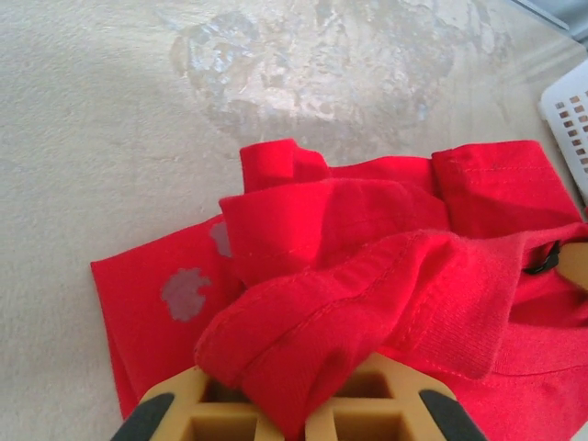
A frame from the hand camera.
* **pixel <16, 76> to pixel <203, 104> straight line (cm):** 7
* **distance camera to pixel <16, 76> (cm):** 12
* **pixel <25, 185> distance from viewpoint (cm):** 12
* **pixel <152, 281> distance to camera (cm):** 13
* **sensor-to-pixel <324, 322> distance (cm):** 6
